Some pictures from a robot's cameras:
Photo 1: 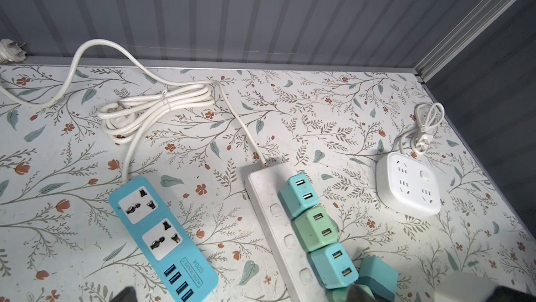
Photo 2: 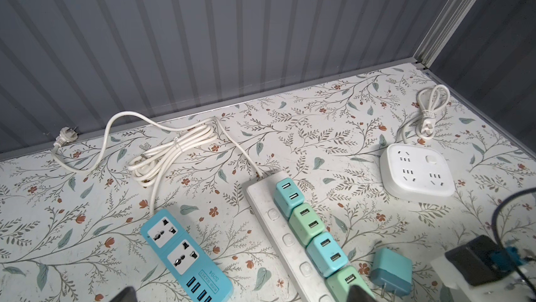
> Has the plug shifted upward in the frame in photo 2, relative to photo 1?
no
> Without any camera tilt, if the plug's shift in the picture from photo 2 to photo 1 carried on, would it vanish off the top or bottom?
top
